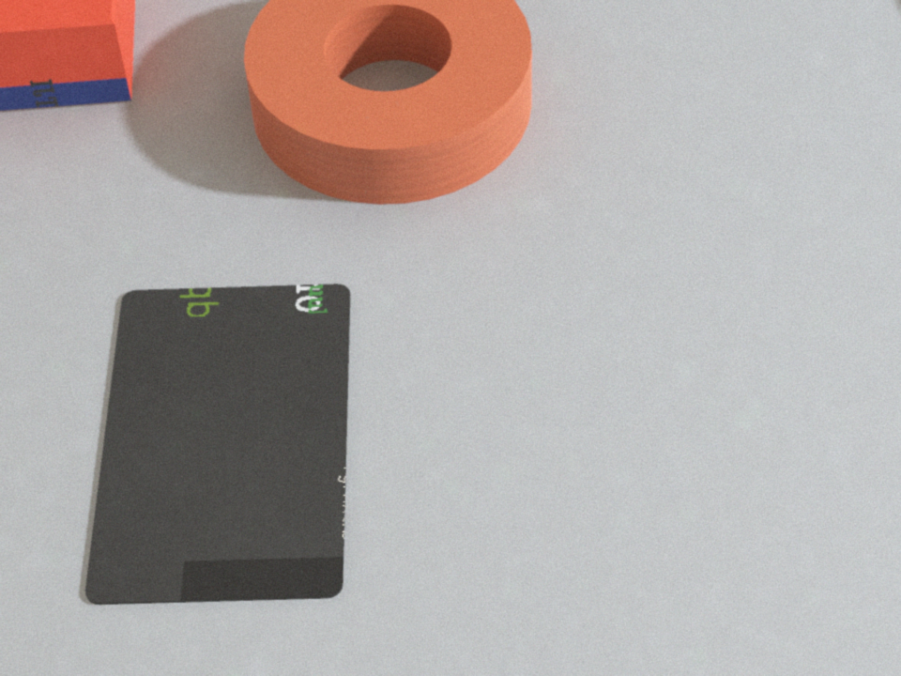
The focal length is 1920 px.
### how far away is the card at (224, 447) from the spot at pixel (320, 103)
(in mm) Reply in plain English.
Looks like 93 mm.

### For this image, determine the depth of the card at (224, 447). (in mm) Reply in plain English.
424 mm, roughly.

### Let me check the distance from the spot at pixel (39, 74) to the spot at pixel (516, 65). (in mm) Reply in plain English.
Approximately 121 mm.

